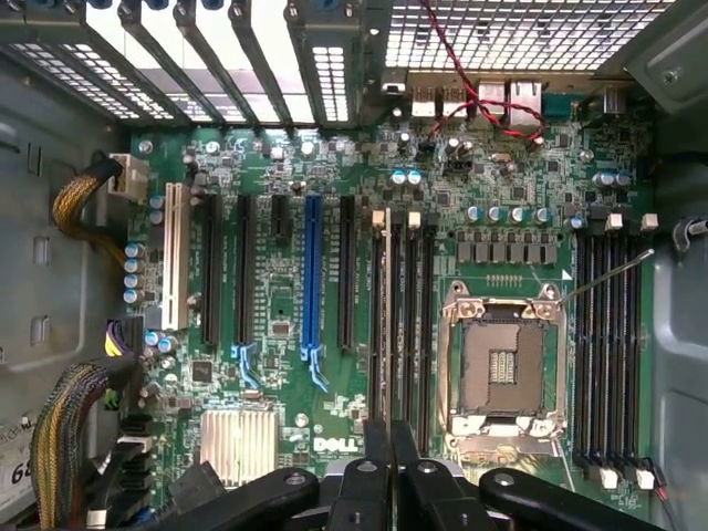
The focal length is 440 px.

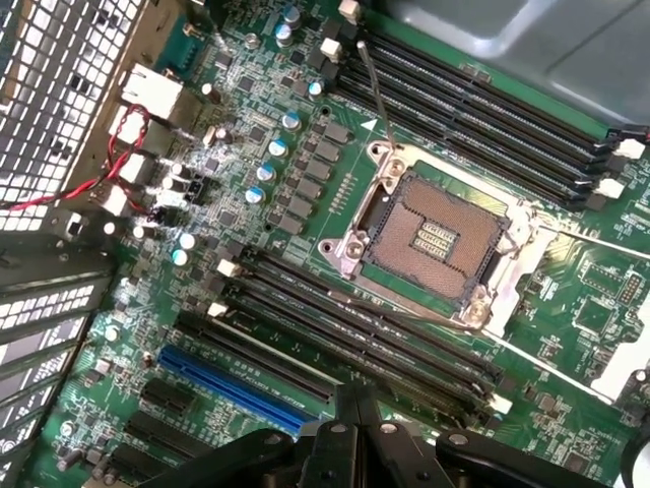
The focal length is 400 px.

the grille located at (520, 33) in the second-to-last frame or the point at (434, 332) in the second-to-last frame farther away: the point at (434, 332) in the second-to-last frame
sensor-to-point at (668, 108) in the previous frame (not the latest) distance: 21.4 centimeters
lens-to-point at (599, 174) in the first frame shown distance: 26.3 centimeters
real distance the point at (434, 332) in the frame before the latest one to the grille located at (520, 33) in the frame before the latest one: 16.2 centimeters
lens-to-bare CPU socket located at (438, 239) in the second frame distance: 20.6 centimeters
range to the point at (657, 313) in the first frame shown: 26.1 centimeters
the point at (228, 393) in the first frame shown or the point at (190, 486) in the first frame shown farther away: the point at (228, 393) in the first frame shown
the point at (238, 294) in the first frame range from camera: 26.0 centimeters
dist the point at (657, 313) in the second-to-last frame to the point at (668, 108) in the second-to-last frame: 11.9 centimeters
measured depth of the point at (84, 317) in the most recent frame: 20.8 centimeters
